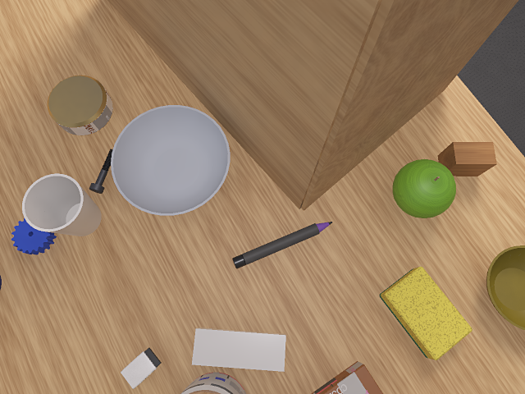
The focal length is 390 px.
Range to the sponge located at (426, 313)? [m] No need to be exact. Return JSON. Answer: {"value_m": 0.49}
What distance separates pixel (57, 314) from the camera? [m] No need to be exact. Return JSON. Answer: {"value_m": 0.51}
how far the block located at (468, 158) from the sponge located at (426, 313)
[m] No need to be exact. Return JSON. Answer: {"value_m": 0.21}
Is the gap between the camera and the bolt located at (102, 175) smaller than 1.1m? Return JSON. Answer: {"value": true}
